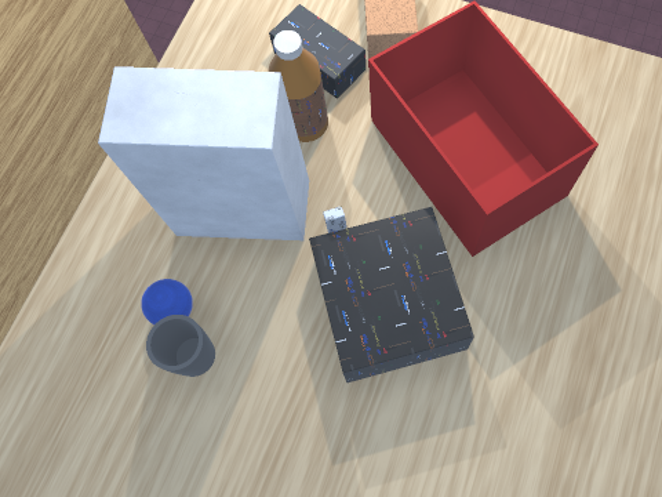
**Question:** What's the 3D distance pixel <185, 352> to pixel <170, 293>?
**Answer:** Around 3.0 in.

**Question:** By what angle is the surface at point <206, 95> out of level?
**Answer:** Around 0°.

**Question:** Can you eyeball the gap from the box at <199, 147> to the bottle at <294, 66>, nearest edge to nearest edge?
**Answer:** Around 2.2 in.

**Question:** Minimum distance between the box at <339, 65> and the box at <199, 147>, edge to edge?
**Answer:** Around 4.9 in.

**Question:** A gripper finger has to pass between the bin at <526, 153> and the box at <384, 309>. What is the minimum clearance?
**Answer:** Around 0.9 in.

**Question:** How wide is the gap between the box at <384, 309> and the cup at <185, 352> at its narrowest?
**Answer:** Around 5.3 in.

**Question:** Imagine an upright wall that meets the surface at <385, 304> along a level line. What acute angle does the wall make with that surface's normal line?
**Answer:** Around 0°.

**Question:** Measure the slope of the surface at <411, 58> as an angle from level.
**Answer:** Around 90°.

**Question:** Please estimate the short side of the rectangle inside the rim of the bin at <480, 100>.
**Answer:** Around 5.6 in.

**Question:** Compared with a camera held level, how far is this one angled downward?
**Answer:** Around 70°.

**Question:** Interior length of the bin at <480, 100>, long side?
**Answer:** Around 8.8 in.

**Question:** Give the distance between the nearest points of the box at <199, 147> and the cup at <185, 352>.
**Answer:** Around 4.7 in.

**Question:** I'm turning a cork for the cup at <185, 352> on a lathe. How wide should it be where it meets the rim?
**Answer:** Around 2.0 in.

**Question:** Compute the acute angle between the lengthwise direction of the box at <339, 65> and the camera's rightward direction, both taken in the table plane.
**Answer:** Around 41°.

